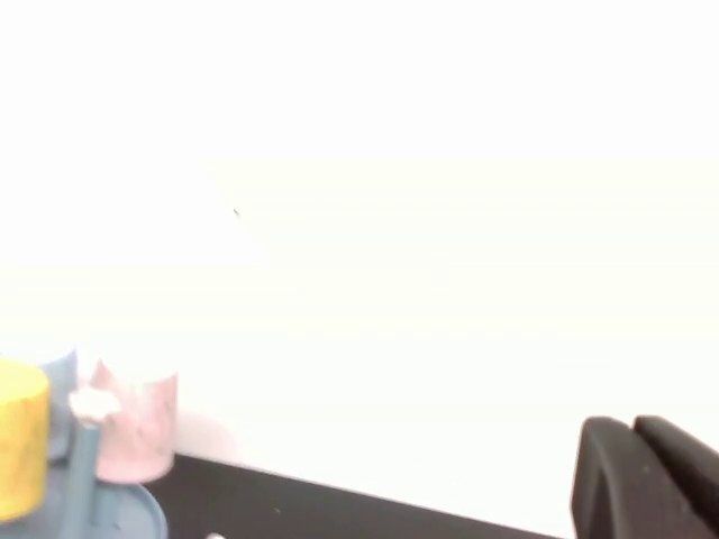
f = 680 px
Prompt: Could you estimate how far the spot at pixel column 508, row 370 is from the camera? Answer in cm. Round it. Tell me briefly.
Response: I'd estimate 68 centimeters.

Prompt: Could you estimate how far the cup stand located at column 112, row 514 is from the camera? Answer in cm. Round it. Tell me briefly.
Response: I'd estimate 53 centimeters.

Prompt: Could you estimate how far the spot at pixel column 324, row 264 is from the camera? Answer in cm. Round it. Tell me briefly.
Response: I'd estimate 68 centimeters.

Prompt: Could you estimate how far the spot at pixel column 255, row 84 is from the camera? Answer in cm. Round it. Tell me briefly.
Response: I'd estimate 67 centimeters.

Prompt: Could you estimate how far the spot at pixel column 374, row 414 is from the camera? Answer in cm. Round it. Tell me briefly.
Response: I'd estimate 70 centimeters.

